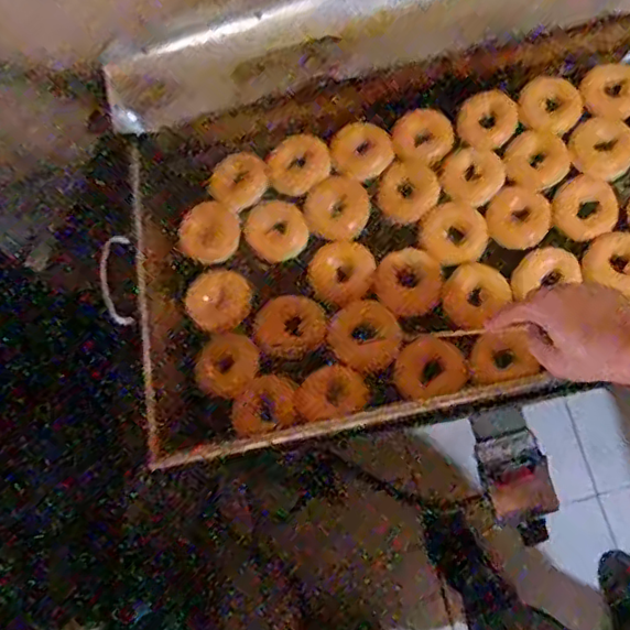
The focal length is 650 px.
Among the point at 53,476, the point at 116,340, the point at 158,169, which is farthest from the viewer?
the point at 158,169

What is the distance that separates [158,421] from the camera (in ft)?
2.762

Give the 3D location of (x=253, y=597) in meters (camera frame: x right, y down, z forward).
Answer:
(-0.071, 0.352, 0.829)

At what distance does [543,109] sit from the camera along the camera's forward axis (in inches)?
35.93

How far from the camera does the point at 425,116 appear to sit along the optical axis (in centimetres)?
95.7

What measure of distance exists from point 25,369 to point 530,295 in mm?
627

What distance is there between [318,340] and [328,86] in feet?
1.232

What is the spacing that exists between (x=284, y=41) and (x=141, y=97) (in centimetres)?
21.3

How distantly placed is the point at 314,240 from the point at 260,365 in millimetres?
199

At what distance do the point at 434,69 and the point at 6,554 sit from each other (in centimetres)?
80.9

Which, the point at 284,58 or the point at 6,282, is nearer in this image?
the point at 6,282

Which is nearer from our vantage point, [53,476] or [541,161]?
[53,476]

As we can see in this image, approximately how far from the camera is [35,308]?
0.856 m

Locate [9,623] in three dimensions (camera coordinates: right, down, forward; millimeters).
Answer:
(-290, 300, 681)

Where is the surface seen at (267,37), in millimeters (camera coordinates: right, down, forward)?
(-61, -389, 935)

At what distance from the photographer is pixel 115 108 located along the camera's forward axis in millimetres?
937

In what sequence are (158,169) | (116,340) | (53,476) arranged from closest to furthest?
1. (53,476)
2. (116,340)
3. (158,169)

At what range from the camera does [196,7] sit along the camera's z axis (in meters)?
0.911

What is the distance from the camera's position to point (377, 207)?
94.4 centimetres

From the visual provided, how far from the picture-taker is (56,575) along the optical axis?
0.737 m

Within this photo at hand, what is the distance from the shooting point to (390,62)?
37.19 inches

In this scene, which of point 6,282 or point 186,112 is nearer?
point 6,282

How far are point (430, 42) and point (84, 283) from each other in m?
0.581
